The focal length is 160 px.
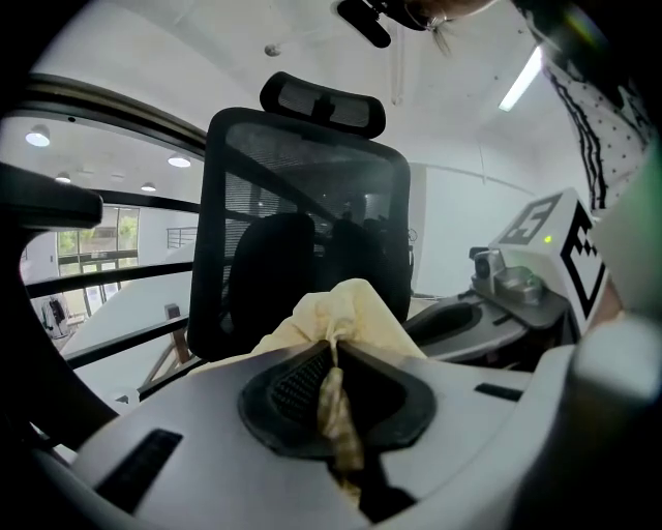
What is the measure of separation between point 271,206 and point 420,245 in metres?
2.521

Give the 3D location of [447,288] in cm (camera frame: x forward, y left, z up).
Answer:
(216.5, -195.4, -41.0)

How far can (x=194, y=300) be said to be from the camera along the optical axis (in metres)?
0.197

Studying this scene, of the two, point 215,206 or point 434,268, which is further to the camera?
point 434,268

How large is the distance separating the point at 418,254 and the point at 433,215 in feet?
2.178

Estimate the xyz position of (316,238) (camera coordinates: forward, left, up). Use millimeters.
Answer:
(298, 23, 48)

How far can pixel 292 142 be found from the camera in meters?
0.326

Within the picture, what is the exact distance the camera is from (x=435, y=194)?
2057 millimetres

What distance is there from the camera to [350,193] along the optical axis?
347 mm

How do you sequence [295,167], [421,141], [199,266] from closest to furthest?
[199,266] < [295,167] < [421,141]

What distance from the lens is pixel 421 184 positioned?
2108 millimetres

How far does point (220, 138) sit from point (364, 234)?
0.384 metres

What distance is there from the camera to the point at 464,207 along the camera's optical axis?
1.939m

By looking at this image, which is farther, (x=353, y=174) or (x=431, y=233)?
(x=431, y=233)

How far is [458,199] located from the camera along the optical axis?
1951 millimetres

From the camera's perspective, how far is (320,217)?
0.310 meters

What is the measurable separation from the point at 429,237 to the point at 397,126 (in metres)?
1.991
